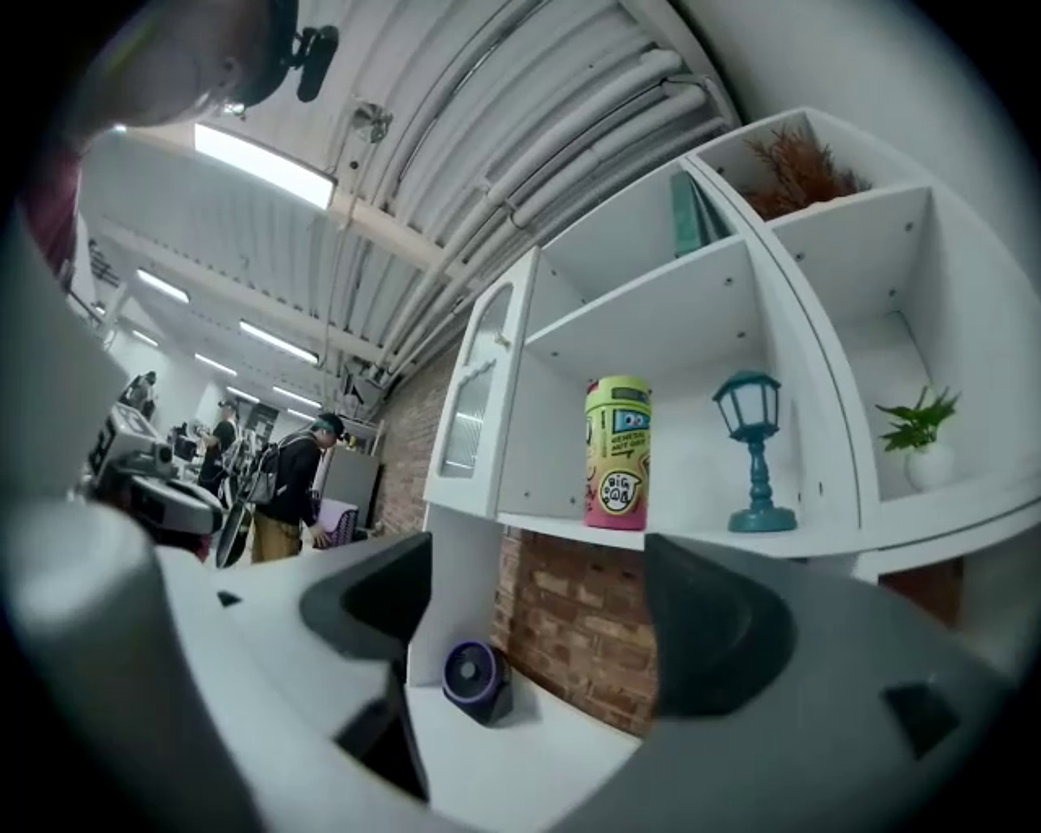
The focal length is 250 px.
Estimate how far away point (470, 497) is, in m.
0.394
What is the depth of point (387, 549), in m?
0.061
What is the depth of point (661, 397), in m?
0.464
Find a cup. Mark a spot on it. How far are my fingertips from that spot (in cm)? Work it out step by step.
Where the fingertips would meet: at (511, 529), depth ≈ 10.7 cm
Cup: at (617, 454), depth ≈ 25.0 cm
Ahead = object depth − fingertip depth = 25.0 − 10.7 = 14.3 cm
Right of the fingertips ≈ 10.3 cm
Down from the fingertips ≈ -1.0 cm
Straight-line distance = √(ahead² + right² + down²) = √(14.3² + 10.3² + (-1.0)²) = 17.7 cm
